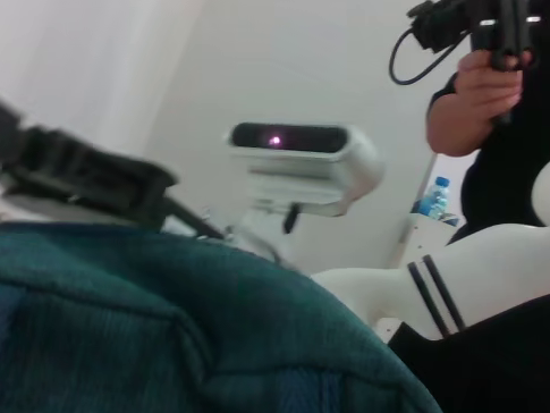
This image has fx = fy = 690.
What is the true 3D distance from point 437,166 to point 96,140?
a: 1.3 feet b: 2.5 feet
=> b: 2.5 feet
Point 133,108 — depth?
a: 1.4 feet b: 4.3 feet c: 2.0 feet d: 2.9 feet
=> b: 4.3 feet
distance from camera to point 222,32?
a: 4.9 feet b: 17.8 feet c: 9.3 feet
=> a: 4.9 feet
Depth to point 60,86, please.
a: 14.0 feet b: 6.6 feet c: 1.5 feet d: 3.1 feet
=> d: 3.1 feet
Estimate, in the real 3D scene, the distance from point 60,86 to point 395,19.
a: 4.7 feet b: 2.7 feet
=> b: 2.7 feet
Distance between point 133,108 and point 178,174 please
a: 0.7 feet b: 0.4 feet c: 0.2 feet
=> a: 0.7 feet
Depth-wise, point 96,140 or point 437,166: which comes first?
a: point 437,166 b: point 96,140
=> b: point 96,140
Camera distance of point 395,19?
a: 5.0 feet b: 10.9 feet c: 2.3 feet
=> a: 5.0 feet
